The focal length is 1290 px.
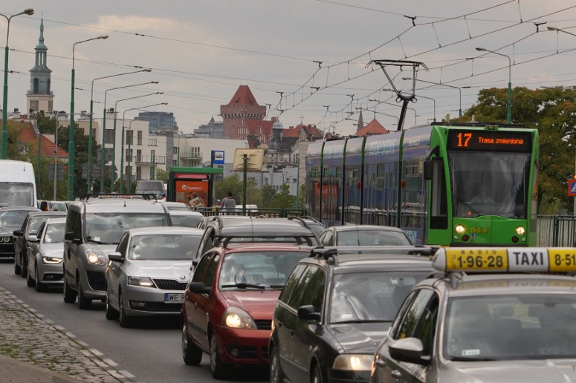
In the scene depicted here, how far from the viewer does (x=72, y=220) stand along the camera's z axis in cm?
2416

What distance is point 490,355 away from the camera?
6.75 metres

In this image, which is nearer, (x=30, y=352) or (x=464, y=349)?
(x=464, y=349)

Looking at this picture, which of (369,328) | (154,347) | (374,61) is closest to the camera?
(369,328)

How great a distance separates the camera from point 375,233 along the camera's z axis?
23.8 meters

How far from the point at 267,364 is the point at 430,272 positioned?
10.1 feet

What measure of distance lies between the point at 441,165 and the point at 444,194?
1.86ft

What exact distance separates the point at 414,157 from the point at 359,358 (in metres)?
18.5

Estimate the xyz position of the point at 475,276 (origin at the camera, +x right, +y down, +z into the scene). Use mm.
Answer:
(1066, 485, 7365)

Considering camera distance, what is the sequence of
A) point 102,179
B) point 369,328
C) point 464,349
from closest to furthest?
1. point 464,349
2. point 369,328
3. point 102,179

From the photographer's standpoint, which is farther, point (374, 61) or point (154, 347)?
point (374, 61)

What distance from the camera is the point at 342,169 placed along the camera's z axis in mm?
35535

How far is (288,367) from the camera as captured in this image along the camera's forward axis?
420 inches

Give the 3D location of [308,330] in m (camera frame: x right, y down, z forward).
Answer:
(0.16, 1.09, 10.11)

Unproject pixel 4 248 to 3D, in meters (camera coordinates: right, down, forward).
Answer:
(-8.32, 1.67, 37.94)

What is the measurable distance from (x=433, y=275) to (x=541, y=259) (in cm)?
73

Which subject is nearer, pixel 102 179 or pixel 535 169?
pixel 535 169

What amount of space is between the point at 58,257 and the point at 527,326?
20472 mm

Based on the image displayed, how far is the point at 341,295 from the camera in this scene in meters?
10.3

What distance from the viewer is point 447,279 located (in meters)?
7.33

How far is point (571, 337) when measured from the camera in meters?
6.82

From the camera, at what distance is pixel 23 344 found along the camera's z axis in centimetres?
1607

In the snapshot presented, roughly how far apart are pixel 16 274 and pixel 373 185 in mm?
9189
